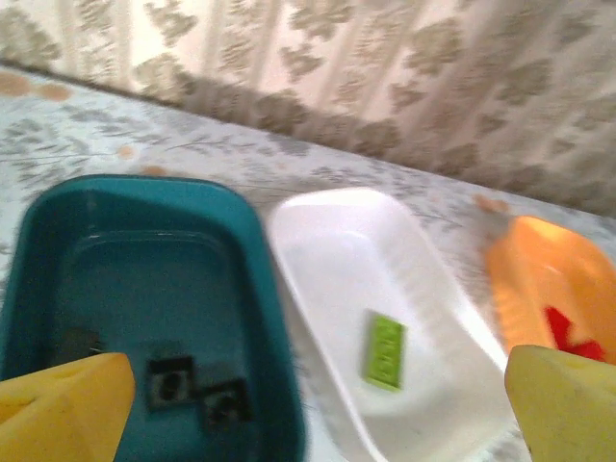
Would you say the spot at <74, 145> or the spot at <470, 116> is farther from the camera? the spot at <470, 116>
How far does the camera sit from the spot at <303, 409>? 236 mm
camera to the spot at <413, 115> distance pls 498 mm
